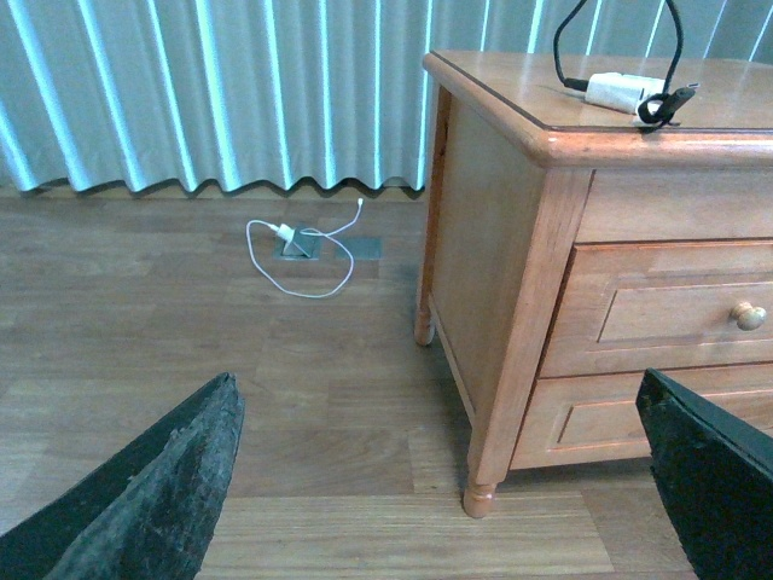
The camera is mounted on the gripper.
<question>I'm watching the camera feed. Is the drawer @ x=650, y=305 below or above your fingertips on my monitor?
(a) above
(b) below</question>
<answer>a</answer>
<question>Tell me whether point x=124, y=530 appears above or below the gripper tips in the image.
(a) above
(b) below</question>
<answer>b</answer>
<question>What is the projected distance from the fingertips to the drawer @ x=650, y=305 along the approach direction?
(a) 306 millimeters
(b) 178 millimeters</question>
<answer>a</answer>
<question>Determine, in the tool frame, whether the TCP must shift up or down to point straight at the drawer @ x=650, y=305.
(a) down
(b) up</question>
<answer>a</answer>
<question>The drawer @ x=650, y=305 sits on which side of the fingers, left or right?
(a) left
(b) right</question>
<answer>b</answer>
